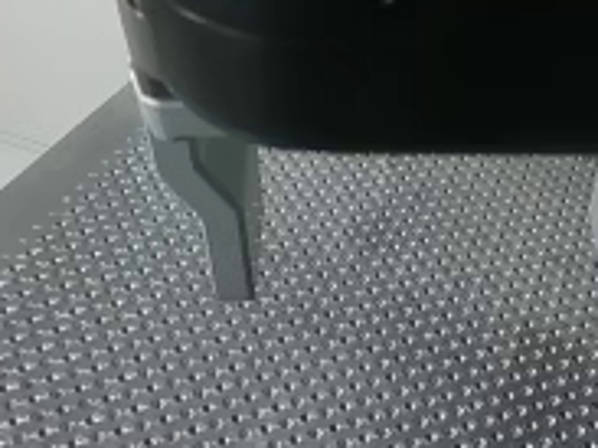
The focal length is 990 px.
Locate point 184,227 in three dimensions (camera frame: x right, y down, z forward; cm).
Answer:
(-8.9, 0.3, 78.6)

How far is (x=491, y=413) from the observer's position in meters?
0.663

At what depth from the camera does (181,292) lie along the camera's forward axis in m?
0.726

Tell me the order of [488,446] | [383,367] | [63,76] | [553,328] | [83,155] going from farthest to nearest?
[63,76] → [83,155] → [553,328] → [383,367] → [488,446]

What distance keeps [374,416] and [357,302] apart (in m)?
0.111

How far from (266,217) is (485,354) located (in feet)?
0.703

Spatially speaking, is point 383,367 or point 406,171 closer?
point 383,367

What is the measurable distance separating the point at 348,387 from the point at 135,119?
35.7 cm

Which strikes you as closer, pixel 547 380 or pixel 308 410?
pixel 308 410

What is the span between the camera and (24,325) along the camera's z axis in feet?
2.241

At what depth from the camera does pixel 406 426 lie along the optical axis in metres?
0.646

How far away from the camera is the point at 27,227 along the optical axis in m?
0.765

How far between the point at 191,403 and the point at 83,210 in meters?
0.217

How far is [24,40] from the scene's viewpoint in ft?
6.155

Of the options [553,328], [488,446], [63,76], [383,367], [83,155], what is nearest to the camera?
[488,446]

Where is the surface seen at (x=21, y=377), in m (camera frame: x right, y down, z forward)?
(-0.177, 0.098, 0.647)

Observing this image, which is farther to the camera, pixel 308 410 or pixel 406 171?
pixel 406 171

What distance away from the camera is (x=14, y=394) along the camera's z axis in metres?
0.635

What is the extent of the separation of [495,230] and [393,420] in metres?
0.242

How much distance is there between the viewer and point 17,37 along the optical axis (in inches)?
74.00

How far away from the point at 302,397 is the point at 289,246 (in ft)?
0.519

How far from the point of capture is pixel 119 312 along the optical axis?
0.704 metres

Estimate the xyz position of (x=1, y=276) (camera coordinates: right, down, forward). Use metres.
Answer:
(-0.210, 0.037, 0.720)
